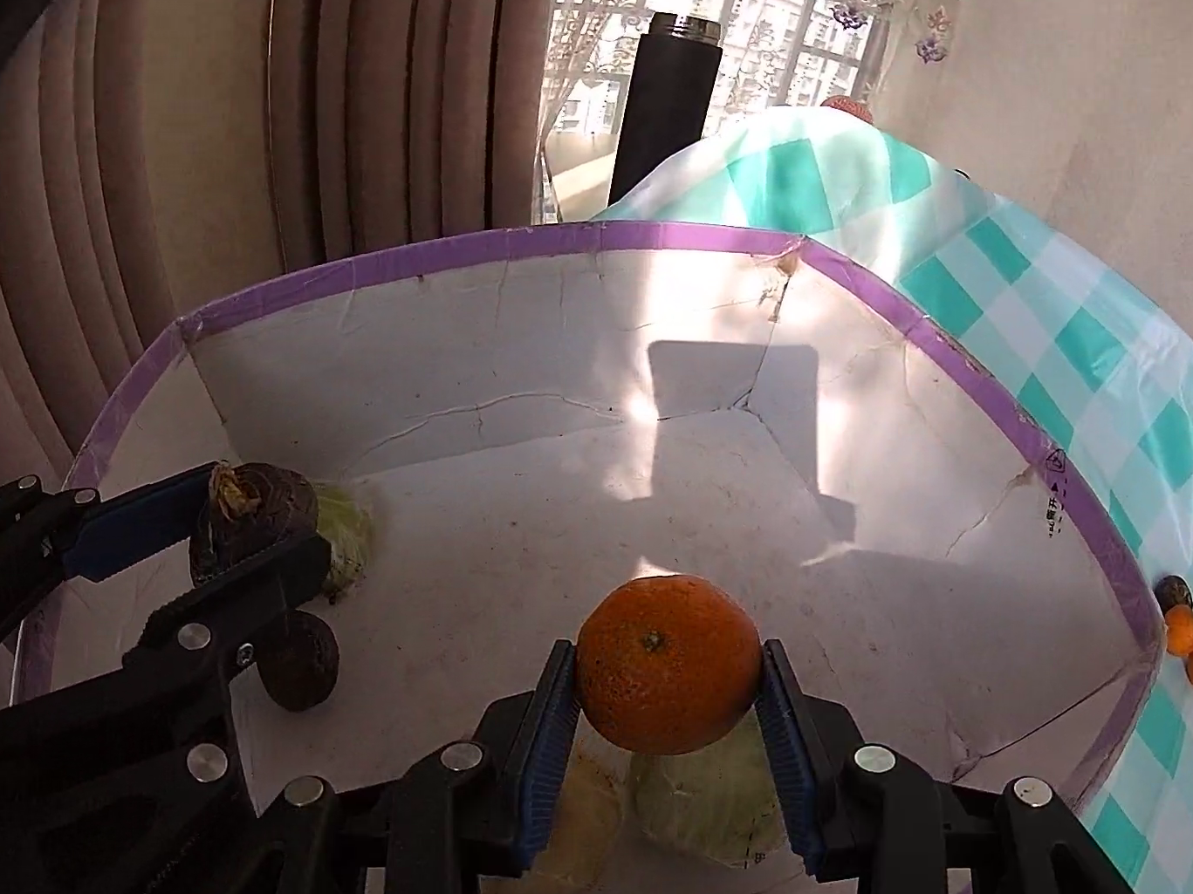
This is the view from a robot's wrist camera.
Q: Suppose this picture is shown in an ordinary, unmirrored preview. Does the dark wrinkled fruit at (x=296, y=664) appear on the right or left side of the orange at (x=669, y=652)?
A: left
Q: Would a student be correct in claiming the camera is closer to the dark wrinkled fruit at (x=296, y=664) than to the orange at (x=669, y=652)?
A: no
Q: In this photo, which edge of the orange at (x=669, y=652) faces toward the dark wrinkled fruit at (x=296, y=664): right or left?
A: left
